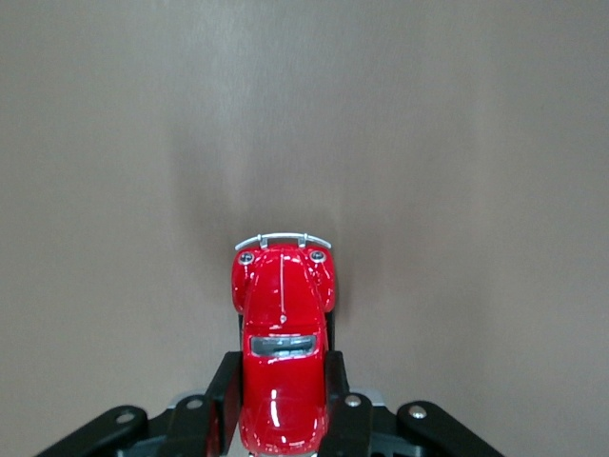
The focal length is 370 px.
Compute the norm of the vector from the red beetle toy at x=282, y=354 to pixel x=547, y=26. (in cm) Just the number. 18.3
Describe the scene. A shiny red toy car with a silver bumper sits between the two black jaws of a gripper. Behind it is a plain grey surface with soft shadows and faint reflections. Nothing else is in view.
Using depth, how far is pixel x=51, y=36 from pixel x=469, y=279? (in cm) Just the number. 21.9
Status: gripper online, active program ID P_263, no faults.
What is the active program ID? P_263
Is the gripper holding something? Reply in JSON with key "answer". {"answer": "yes"}
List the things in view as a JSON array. ["red toy car", "black gripper", "grey surface"]
